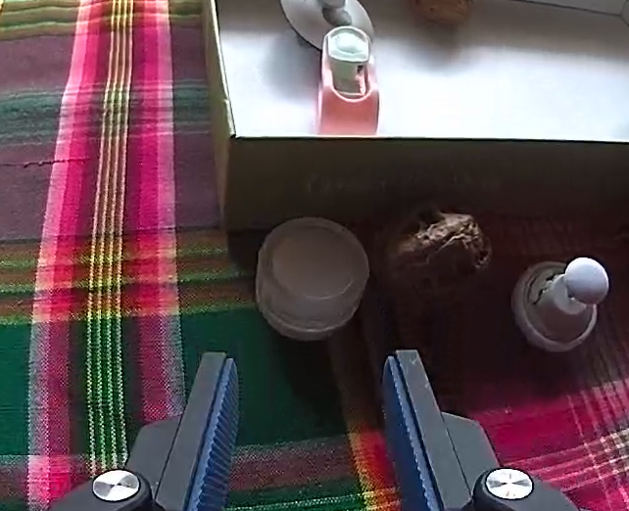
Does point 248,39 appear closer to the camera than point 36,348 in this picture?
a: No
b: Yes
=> a
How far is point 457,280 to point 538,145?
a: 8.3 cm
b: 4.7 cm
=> b
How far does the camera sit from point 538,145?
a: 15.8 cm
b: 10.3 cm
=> a
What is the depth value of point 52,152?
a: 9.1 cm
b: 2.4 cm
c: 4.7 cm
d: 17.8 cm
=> d
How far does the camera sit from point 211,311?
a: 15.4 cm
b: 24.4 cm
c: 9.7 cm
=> a
